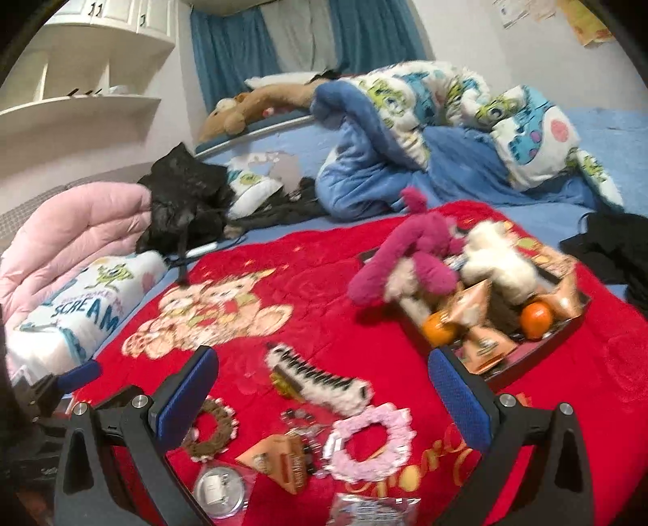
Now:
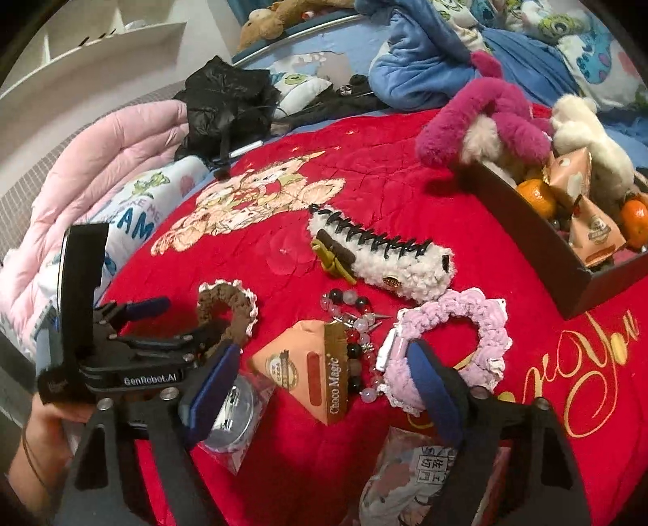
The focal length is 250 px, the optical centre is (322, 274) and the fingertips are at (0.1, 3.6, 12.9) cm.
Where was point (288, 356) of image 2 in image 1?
[266, 456]
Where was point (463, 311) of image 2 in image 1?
[377, 420]
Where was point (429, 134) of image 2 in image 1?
[358, 283]
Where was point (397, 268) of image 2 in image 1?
[330, 397]
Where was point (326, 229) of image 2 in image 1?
[280, 364]
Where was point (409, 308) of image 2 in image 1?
[341, 420]
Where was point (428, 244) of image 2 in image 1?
[352, 381]
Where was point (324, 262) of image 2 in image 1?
[280, 390]
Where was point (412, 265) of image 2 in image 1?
[341, 395]
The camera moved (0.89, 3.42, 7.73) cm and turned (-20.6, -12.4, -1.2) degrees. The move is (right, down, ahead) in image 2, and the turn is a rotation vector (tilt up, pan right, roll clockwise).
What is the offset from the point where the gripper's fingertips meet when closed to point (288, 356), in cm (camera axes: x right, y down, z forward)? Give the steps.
Match in image 1: (266, 456)
Lens distortion: too large to triangulate
Depth ≈ 10.6 cm
Right of the camera ≈ -1.5 cm
Down from the camera ≈ 3.7 cm
From the fingertips = (right, down, depth) - fingertips = (-1.5, 3.7, 10.6) - (0.1, 3.6, 12.9) = (-1.6, 0.1, -2.3) cm
Between the fingers? yes
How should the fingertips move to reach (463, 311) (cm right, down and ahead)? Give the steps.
Match in image 1: (377, 420)
Lens distortion: too large to triangulate
Depth ≈ 11.4 cm
Right of the camera ≈ 7.3 cm
Down from the camera ≈ 1.9 cm
From the fingertips = (right, down, depth) - fingertips = (7.3, 1.9, 11.4) - (0.1, 3.6, 12.9) = (7.2, -1.7, -1.5) cm
Between the fingers? no
